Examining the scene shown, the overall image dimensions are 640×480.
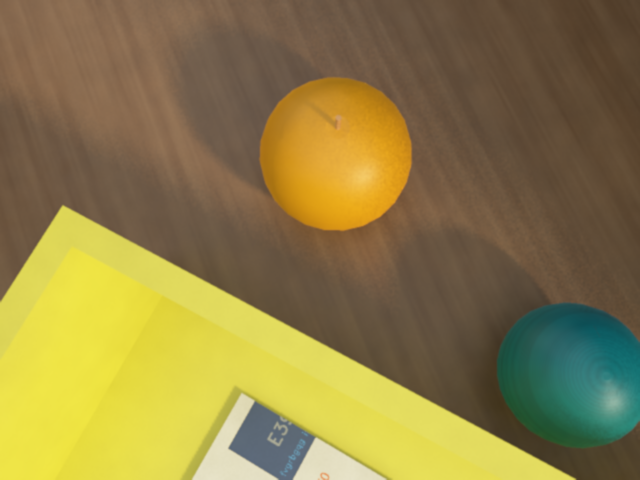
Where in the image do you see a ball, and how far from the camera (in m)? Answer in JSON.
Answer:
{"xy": [571, 375], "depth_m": 0.230}

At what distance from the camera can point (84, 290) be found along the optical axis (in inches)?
8.20

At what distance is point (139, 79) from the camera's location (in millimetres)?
327

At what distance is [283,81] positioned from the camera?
0.327 metres

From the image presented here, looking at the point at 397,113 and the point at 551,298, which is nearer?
the point at 397,113

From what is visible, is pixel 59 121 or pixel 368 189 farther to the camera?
pixel 59 121

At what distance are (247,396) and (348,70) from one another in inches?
7.74

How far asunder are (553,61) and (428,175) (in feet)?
0.349

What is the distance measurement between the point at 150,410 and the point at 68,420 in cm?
4.1

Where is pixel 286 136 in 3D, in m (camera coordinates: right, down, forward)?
(-0.015, -0.047, 0.251)

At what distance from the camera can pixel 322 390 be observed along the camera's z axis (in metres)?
0.288

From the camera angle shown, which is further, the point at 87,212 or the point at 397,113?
the point at 87,212

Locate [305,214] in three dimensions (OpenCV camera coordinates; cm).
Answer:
(-0.7, -1.2, 26.3)

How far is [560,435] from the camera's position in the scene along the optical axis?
240 millimetres

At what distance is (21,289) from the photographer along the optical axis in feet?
0.594

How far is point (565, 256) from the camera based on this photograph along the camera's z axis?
1.002 ft

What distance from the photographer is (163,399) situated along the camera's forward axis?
287 millimetres

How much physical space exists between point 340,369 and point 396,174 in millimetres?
113
